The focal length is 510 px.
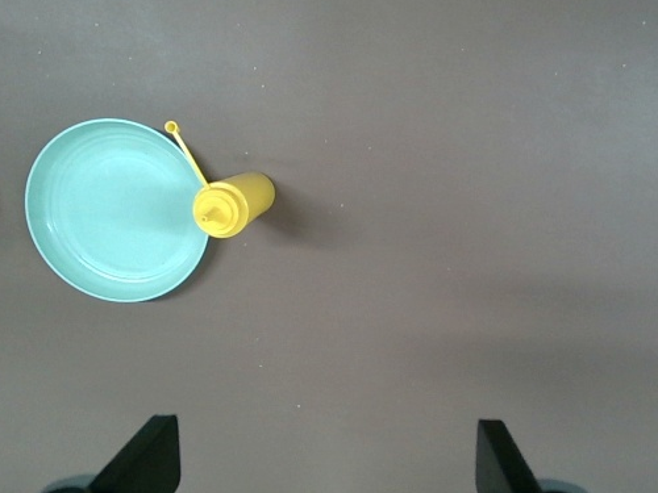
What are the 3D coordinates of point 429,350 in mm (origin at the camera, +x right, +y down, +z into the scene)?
(119, 122, 592)

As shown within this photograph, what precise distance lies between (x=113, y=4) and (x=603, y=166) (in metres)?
0.549

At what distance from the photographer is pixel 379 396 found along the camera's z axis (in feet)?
1.999

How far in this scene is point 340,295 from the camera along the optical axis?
23.10 inches

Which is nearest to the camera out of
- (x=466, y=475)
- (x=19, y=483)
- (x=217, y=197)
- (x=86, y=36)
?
(x=217, y=197)

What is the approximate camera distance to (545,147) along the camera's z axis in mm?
537

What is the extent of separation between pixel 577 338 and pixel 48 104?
0.649m

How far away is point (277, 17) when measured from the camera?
1.745ft

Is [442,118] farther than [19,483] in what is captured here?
No

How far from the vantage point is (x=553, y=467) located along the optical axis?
2.009 ft

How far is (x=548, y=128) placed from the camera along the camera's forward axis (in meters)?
0.533

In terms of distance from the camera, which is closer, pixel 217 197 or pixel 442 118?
pixel 217 197

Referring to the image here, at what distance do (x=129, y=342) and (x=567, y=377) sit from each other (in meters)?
0.523

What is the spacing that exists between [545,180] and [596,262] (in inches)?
4.46

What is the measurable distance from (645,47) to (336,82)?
32.9cm

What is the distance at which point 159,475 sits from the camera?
140 millimetres

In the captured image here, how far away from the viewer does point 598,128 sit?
0.529 meters

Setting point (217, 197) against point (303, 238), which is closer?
point (217, 197)

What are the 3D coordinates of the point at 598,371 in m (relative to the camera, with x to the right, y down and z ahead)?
(0.321, 0.149, 0.583)

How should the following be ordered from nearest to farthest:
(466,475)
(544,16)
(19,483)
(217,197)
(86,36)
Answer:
(217,197), (544,16), (86,36), (466,475), (19,483)

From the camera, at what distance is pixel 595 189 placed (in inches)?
21.34

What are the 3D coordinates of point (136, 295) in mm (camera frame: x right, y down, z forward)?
(-213, 54, 583)

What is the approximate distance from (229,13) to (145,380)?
43.0 cm
